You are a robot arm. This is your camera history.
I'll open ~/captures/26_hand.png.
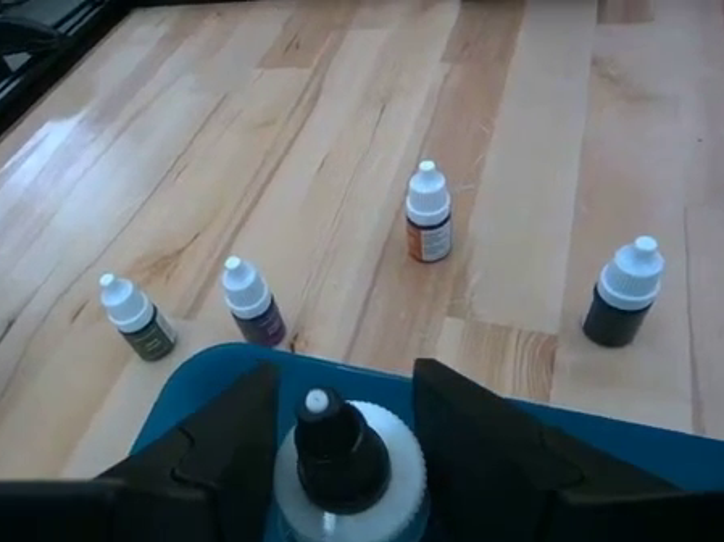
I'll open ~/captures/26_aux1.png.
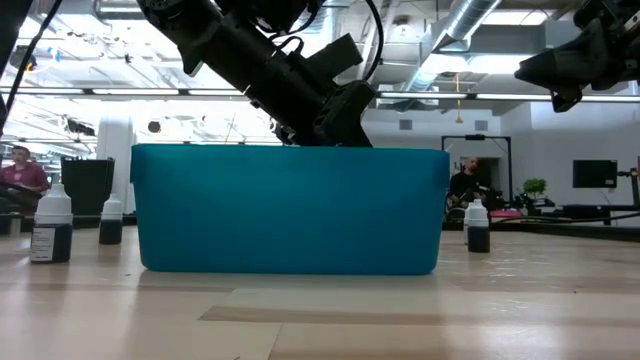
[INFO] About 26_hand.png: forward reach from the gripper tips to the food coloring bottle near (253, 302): 9.7 centimeters
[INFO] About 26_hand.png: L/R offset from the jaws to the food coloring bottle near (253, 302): 2.9 centimeters to the left
